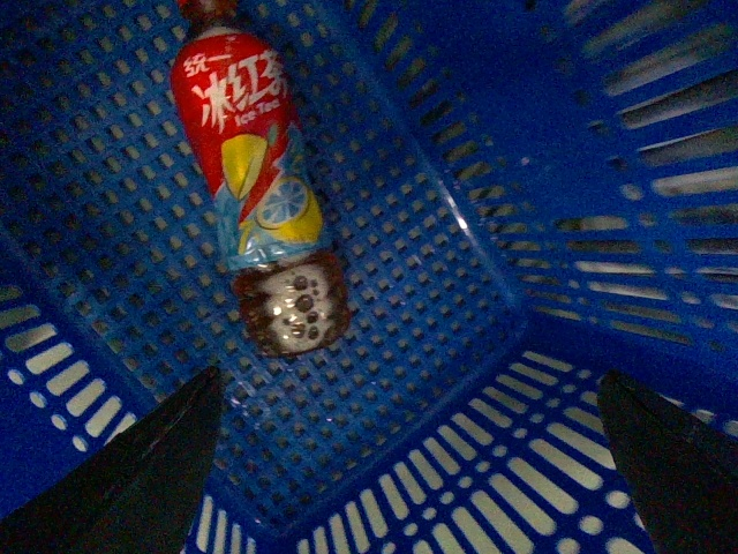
How far away does the spot at pixel x=91, y=256 sit from the point where this was shot? 28.0 cm
Depth estimate for the spot at pixel x=717, y=390, please. 22.4 cm
Which sits in front relative to the camera, the spot at pixel x=279, y=49 or the blue plastic lattice basket at x=646, y=172? The blue plastic lattice basket at x=646, y=172
distance from camera to the spot at pixel x=507, y=279? 34.5 cm
Can you tell how far the spot at pixel x=128, y=257 is from the camera? 28.5 cm
I'd like the distance from the camera to the spot at pixel x=10, y=150. 26.5 cm
Depth to the spot at pixel x=366, y=349, please. 33.0 cm
